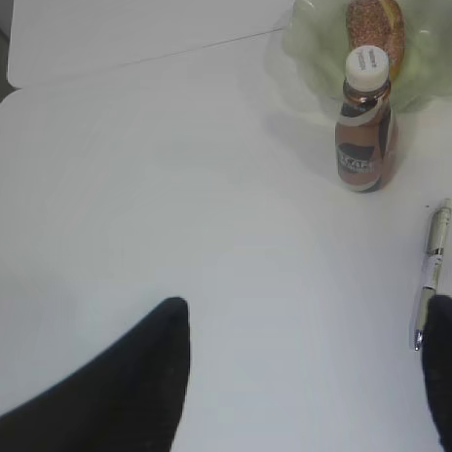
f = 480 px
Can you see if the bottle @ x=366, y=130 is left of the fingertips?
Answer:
No
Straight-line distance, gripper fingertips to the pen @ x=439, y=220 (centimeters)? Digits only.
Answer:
36.1
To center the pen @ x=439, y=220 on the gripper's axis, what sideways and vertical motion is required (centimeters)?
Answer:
13.1 right, 10.5 down
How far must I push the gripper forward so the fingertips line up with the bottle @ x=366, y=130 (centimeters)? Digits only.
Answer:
29.1
